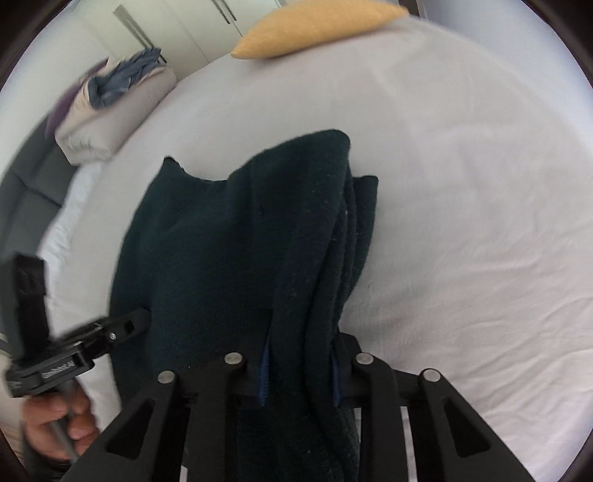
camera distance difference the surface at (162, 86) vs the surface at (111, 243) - 41.7 centimeters
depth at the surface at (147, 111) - 76.6 centimeters
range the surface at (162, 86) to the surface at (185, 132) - 80.3 centimeters
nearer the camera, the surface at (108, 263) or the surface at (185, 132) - The surface at (108, 263)
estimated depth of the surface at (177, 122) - 51.2 centimeters
